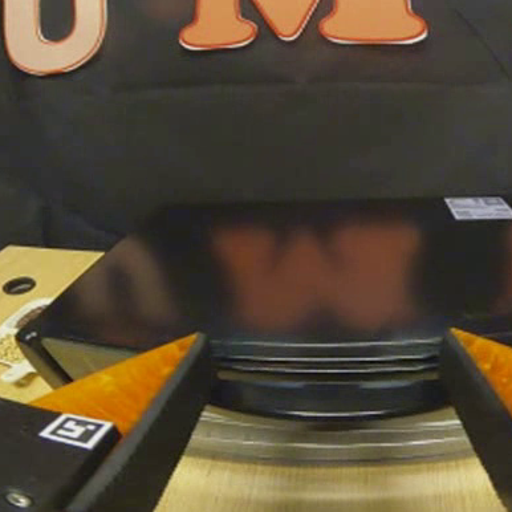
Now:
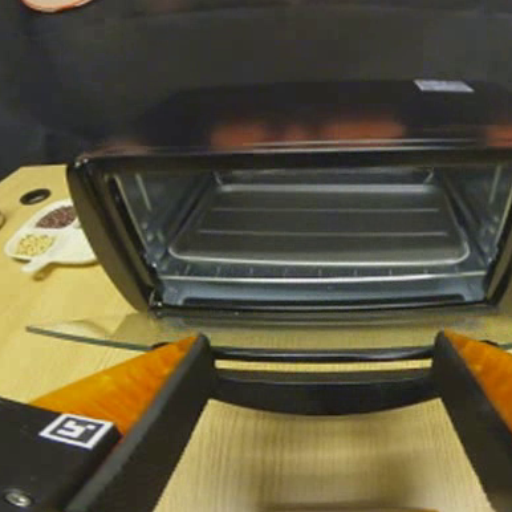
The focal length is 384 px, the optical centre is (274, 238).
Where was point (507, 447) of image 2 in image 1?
on the gripper
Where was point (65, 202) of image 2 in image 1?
[47, 300]
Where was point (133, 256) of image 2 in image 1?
hidden
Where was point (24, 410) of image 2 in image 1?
on the gripper
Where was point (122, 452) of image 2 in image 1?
on the gripper
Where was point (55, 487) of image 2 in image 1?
on the gripper
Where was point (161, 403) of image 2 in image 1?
on the gripper
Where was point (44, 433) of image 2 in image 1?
on the gripper
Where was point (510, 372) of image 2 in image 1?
on the gripper
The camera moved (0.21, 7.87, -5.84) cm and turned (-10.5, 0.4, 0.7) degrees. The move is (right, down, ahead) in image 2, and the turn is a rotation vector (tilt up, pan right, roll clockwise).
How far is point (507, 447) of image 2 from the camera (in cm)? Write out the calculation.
Same point in image 1: it moves with the camera, so can't triangulate
Depth ≈ 7.1 cm
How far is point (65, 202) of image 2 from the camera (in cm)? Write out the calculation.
Same point in image 1: (47, 300)
Lens distortion: too large to triangulate
Depth ≈ 59.4 cm
